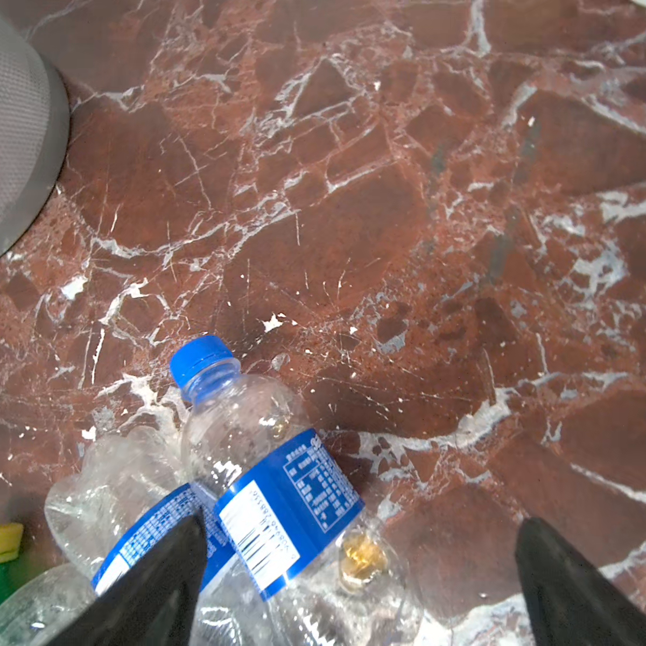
Operator: After mirroring the image horizontally, which of the two has the larger x coordinate, the blue cap located at 206,351 or the bottle located at 335,586?
Robot: the blue cap
Operator: If a scanner read the photo column by column starting from the right, which would it reach first: the bottle located at 335,586 or the blue cap located at 206,351?
Robot: the bottle
